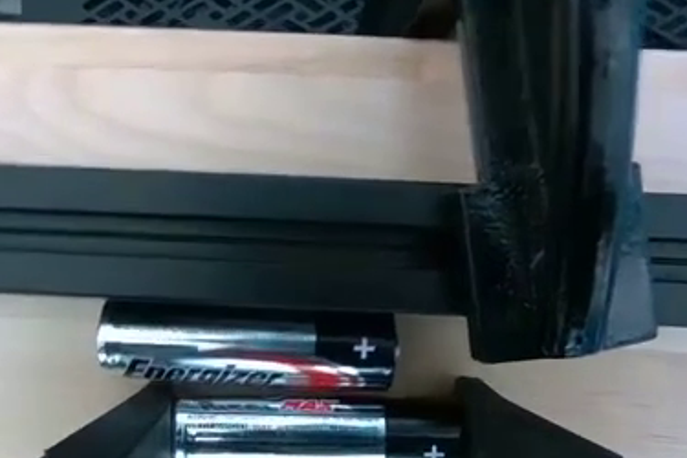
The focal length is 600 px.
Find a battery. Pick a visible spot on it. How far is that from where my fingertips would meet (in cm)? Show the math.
Where the fingertips would meet: pixel (317, 416), depth ~ 11.0 cm
Battery: pixel (165, 343), depth ~ 8.7 cm
Forward = object depth - fingertip depth = 8.7 - 11.0 = -2.3 cm
Right of the fingertips ~ -2.4 cm
Down from the fingertips ~ -1.5 cm
Straight-line distance = sqrt(forward**2 + right**2 + down**2) = sqrt((-2.3)**2 + (-2.4)**2 + (-1.5)**2) = 3.6 cm
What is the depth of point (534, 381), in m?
0.100
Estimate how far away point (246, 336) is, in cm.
8.7
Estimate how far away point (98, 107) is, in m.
0.097
